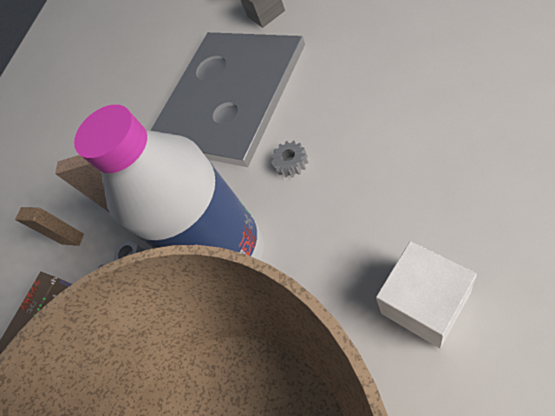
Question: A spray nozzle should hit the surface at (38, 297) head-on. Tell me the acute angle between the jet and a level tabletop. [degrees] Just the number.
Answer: 89

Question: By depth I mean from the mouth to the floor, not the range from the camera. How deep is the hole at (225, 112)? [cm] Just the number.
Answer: 0.4

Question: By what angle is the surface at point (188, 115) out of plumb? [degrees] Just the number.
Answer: 90

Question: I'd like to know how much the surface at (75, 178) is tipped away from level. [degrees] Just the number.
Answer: 90

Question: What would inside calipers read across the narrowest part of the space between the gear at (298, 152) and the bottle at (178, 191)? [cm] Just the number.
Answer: 4.0

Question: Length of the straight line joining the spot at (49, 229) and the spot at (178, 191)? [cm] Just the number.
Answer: 17.4

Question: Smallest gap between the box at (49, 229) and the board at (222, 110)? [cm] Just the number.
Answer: 9.4

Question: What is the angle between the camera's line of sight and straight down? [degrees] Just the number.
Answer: 33

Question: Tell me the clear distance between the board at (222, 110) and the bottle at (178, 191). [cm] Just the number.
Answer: 4.1

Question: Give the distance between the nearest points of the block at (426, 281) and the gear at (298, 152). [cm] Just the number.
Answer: 10.7

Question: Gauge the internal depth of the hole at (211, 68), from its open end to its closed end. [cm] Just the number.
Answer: 0.3

